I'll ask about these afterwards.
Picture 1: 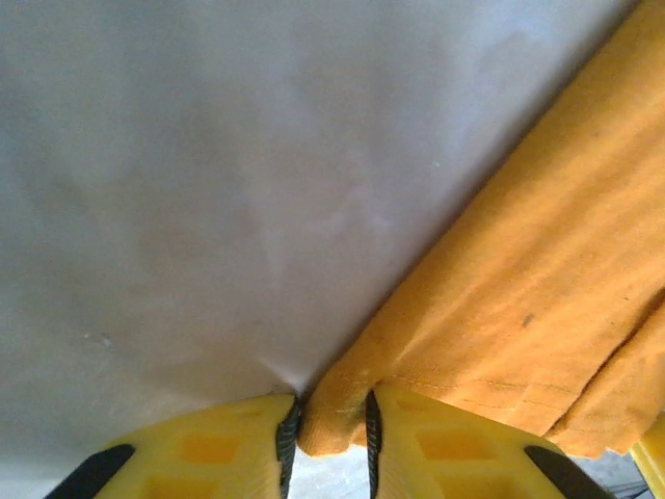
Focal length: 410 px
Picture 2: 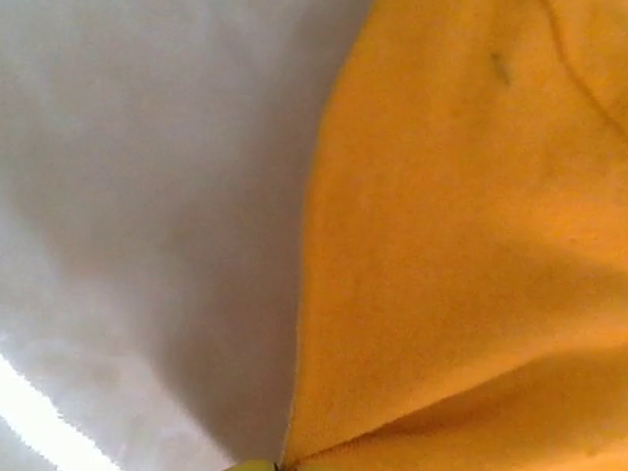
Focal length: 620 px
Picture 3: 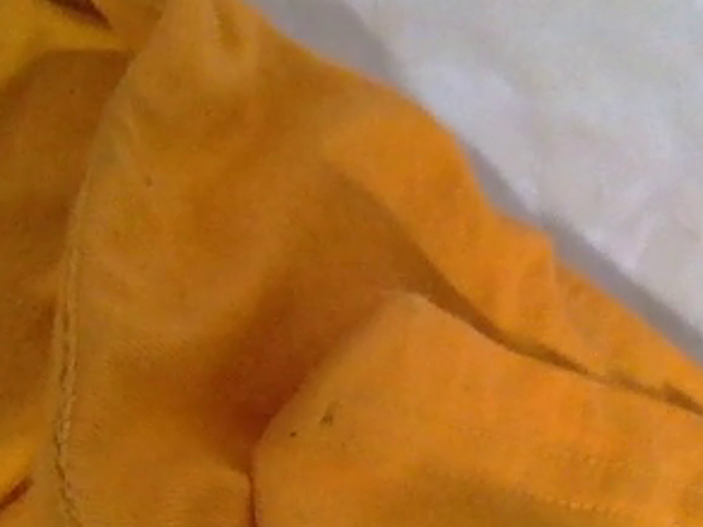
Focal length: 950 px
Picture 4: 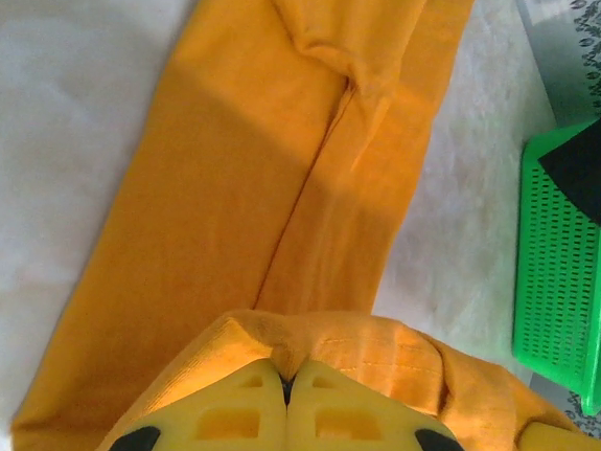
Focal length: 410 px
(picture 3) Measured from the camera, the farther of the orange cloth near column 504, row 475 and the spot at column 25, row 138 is the orange cloth near column 504, row 475.
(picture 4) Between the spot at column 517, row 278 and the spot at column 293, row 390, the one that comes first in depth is the spot at column 293, row 390.
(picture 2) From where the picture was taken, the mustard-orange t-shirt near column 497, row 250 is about fifteen centimetres away.
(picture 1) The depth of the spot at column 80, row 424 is six centimetres.
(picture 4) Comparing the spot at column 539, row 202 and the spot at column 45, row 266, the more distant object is the spot at column 539, row 202.
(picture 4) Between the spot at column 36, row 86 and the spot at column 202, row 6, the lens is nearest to the spot at column 36, row 86.
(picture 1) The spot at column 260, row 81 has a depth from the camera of four centimetres.
